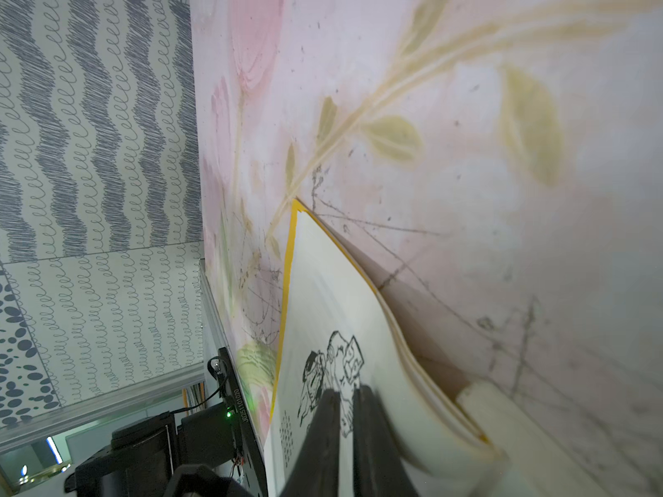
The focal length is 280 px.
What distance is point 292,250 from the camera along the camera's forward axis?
0.556 ft

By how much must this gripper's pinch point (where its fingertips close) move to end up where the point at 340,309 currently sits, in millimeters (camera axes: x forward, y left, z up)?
(31, 1, 23)

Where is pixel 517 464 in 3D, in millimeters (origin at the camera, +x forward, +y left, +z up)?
(69, -47, -50)

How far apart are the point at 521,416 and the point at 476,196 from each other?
5.3cm

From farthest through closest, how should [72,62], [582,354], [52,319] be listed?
[52,319], [72,62], [582,354]

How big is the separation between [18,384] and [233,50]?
2.210 feet

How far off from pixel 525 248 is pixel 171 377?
2.622 ft

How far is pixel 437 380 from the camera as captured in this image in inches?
3.56

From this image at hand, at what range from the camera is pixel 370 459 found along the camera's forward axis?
0.065 m

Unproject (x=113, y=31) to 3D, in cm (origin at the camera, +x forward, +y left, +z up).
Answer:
(37.1, 28.4, 26.5)

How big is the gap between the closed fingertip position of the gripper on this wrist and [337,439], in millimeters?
21

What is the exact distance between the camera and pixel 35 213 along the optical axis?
1.377 ft

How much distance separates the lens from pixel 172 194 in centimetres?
50.0

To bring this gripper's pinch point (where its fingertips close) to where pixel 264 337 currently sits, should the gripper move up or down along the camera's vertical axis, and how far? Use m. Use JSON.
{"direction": "down", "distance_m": 0.025}

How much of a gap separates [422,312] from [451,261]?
2.1cm

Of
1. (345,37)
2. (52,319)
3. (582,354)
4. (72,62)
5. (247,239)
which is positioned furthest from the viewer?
(52,319)

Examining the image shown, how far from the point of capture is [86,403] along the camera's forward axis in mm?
609

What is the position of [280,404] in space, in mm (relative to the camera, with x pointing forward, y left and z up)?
(208, 37, -106)

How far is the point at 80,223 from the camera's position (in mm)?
452

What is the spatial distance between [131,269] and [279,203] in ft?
1.557

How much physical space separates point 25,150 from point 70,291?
22.1 cm

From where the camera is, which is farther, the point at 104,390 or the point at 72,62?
the point at 104,390

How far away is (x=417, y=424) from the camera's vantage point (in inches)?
3.31

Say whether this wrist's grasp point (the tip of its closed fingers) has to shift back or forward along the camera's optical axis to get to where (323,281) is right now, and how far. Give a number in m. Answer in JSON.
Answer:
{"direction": "forward", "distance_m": 0.044}

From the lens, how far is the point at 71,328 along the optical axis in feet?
1.712

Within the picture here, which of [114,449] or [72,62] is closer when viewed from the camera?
[114,449]

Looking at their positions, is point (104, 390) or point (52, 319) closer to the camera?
point (52, 319)
